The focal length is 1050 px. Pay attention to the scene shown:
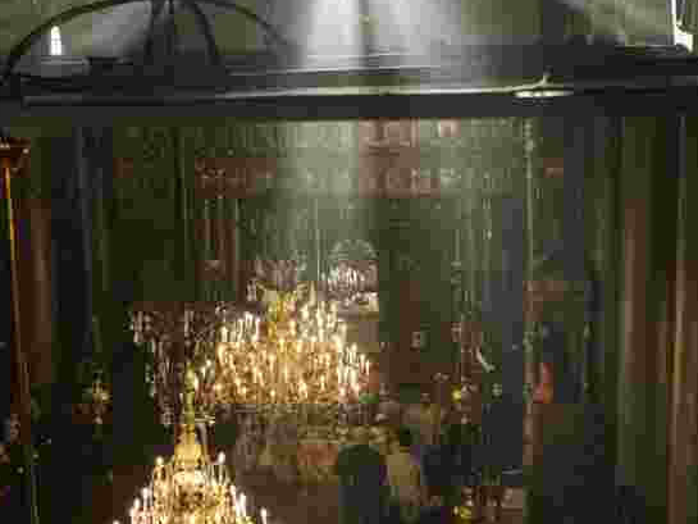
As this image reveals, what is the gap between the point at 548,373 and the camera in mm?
13953

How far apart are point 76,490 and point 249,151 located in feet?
17.5

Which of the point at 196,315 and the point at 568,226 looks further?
the point at 568,226

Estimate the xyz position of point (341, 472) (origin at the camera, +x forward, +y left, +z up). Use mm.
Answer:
(10390, 80, -2076)

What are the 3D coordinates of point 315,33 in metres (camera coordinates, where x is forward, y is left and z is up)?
(20.44, 0.65, 4.43)

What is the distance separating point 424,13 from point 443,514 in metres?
12.4

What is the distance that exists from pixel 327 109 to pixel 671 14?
300 inches

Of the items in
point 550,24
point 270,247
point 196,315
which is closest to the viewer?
point 196,315

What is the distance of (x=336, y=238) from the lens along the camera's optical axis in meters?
16.5

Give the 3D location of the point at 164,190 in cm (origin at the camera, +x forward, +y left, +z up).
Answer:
(1635, 289, 112)

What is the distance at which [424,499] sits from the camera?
37.7 ft

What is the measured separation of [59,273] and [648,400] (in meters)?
9.18

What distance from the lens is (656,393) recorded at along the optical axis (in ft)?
37.9

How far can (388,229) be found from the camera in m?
16.1

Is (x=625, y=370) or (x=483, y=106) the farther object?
(x=625, y=370)

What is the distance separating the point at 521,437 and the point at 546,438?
76 cm

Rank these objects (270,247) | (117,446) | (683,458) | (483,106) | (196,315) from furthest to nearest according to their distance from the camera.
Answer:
(270,247)
(117,446)
(196,315)
(683,458)
(483,106)

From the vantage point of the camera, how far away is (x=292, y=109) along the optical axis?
334 centimetres

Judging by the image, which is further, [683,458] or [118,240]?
[118,240]

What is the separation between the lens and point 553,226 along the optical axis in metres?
16.4

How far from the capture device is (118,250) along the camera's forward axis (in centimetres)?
1710

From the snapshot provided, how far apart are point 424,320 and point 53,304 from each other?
18.4ft

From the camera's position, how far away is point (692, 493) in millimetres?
8528
